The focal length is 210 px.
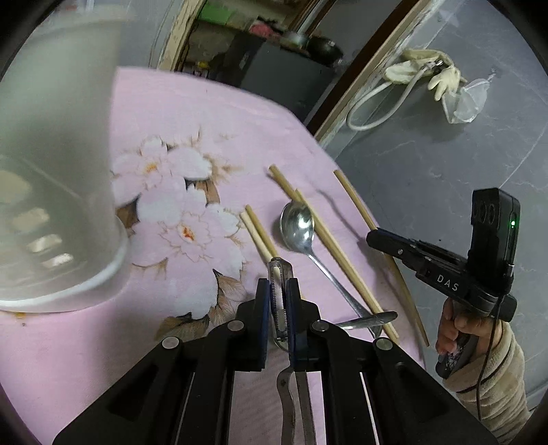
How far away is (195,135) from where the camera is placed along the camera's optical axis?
21.0cm

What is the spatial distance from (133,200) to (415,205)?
805 millimetres

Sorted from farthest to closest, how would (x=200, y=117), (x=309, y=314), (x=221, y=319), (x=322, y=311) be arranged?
(x=200, y=117)
(x=322, y=311)
(x=221, y=319)
(x=309, y=314)

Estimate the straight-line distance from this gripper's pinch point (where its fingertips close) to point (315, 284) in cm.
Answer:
5.6

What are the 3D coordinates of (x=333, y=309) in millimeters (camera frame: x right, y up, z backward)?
(50, -66, -166)

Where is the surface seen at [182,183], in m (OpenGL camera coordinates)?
(-0.079, 0.040, -0.163)

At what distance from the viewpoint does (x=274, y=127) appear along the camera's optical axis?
31.5 centimetres

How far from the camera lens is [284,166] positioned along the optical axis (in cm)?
25.6

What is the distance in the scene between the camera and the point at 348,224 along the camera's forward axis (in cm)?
24.0

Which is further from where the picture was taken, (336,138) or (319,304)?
(336,138)

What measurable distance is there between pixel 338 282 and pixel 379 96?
0.894m

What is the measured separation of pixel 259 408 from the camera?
93 mm

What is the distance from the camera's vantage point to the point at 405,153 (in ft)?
2.157

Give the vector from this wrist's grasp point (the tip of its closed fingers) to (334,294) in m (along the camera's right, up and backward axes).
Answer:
(0.053, -0.021, -0.045)

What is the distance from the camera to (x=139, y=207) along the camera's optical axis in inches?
5.18

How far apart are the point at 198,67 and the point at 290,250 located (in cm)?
173.0

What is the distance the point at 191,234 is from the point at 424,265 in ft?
0.600

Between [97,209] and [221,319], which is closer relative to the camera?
[97,209]

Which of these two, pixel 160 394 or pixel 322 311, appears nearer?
pixel 160 394

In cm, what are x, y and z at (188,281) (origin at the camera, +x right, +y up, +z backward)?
(-5.5, -3.2, -12.3)

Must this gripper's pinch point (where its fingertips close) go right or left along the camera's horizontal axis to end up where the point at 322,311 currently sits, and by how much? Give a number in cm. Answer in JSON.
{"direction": "right", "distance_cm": 3.9}

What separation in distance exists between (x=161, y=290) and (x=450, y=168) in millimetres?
817

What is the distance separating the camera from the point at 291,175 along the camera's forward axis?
25.0 centimetres

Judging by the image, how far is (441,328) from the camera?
0.534 feet

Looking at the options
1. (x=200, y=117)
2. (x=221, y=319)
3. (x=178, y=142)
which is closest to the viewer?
(x=221, y=319)

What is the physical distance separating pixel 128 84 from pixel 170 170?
220 mm

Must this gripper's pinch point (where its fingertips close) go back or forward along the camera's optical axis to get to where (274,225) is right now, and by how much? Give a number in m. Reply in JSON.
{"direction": "forward", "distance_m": 0.060}
